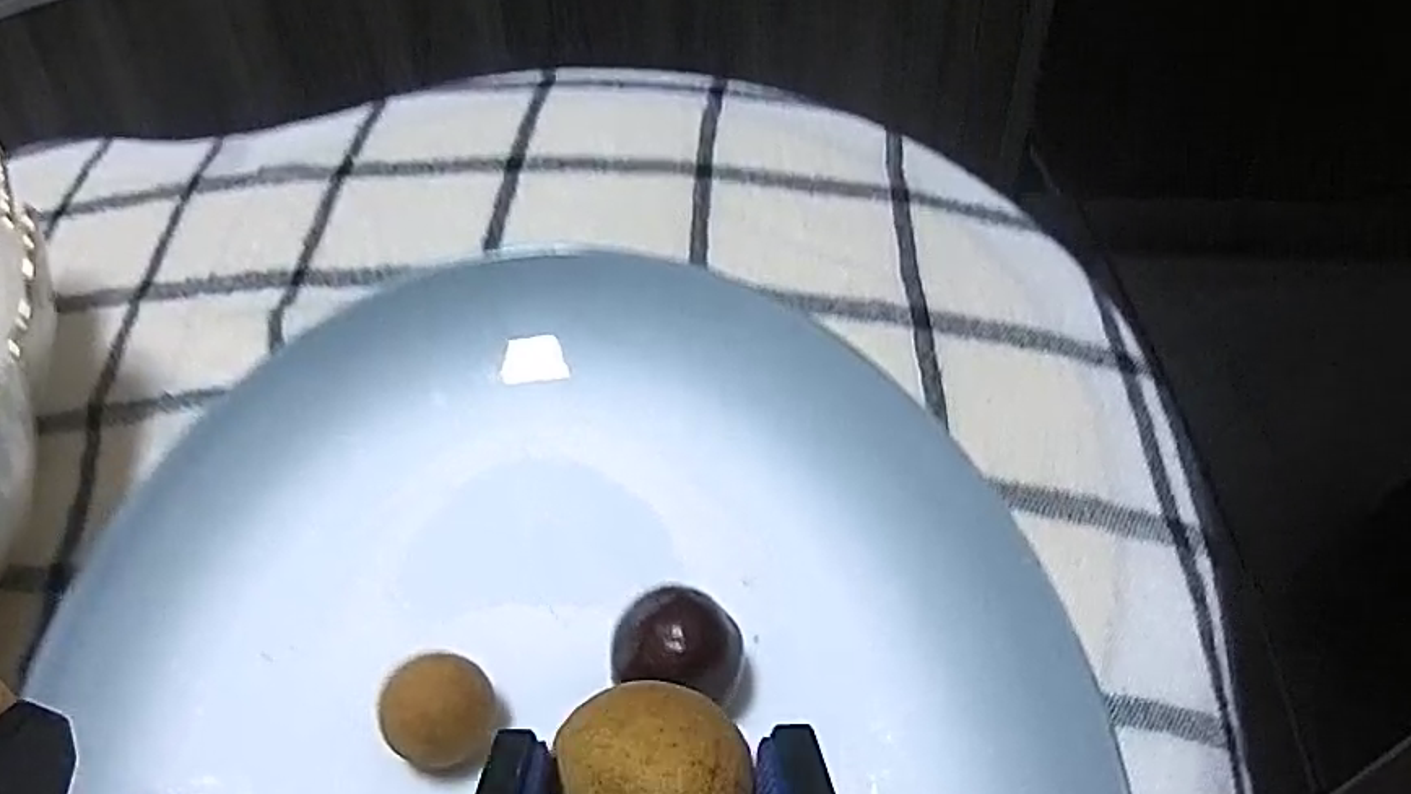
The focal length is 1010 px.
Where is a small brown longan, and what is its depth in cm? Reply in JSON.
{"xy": [439, 708], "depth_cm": 18.9}
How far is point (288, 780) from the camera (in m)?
0.200
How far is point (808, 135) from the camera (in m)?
0.322
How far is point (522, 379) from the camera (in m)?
0.255
